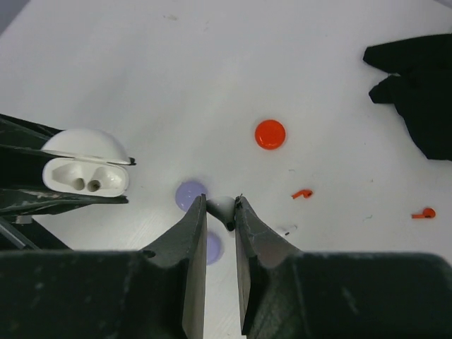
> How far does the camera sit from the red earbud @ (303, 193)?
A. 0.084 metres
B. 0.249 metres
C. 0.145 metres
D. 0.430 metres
D
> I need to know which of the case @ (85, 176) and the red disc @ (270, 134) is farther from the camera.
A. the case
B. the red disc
B
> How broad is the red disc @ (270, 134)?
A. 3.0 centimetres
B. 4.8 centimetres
B
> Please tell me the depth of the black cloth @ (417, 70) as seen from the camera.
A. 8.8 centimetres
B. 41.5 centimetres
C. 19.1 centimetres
B
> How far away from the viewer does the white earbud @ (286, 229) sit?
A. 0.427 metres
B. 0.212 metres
A
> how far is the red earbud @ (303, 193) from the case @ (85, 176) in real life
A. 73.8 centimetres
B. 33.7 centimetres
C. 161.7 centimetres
B
